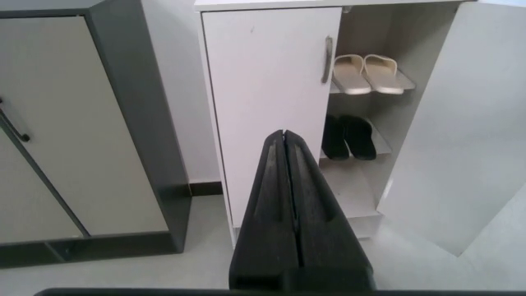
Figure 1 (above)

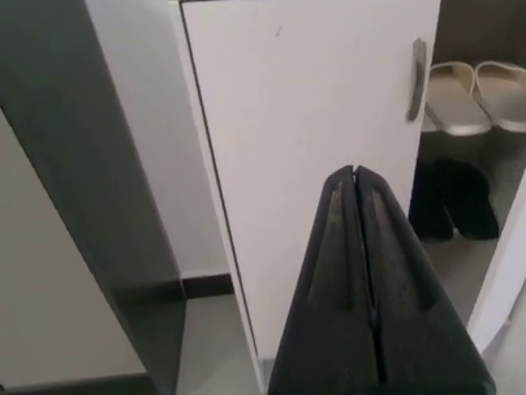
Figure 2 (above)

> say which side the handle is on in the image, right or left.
right
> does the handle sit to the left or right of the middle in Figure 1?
left
